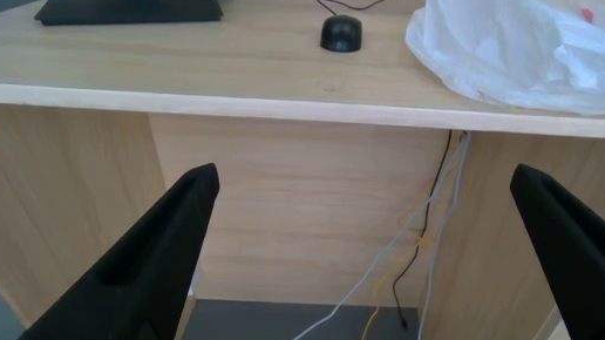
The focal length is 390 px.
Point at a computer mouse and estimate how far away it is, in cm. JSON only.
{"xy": [341, 29], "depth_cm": 47.0}
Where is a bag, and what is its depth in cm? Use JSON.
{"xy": [546, 41], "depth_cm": 28.7}
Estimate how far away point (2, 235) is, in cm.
55.2
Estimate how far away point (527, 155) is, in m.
0.639
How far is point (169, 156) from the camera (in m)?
0.953
